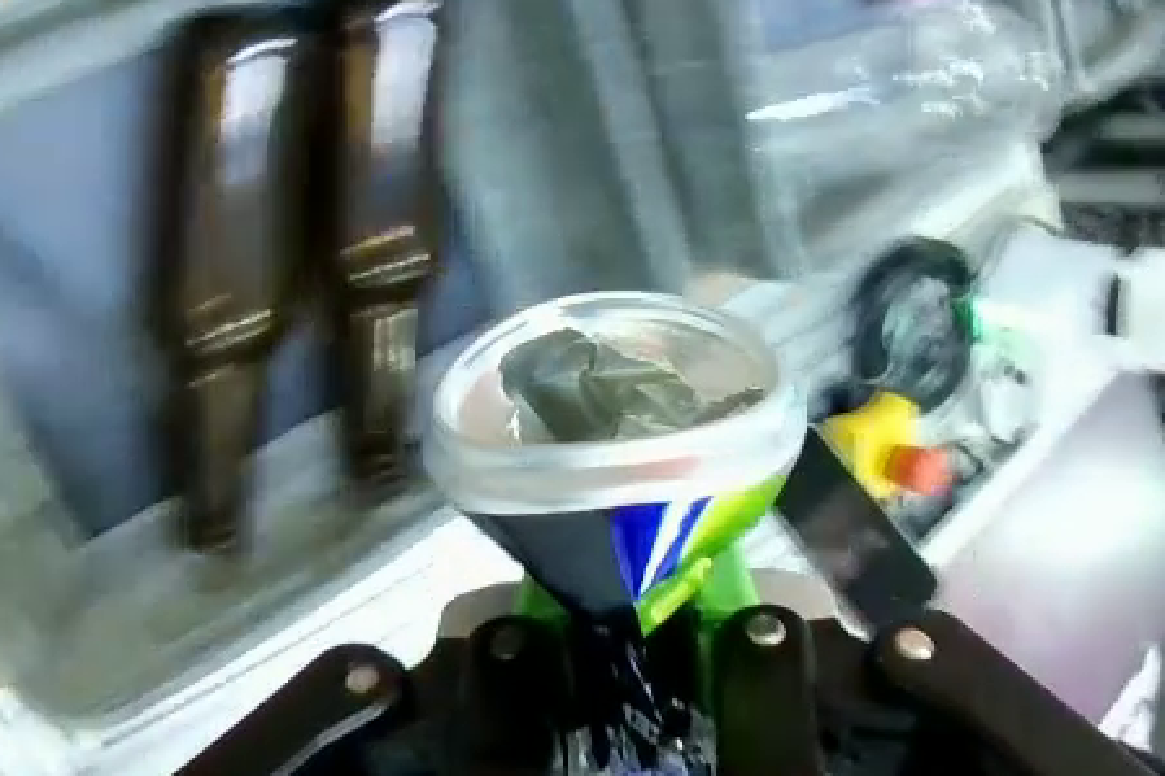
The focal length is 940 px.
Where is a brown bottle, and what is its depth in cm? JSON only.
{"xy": [385, 14], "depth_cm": 33.2}
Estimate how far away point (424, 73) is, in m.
0.345
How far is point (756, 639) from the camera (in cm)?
10.0
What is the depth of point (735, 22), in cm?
34.9
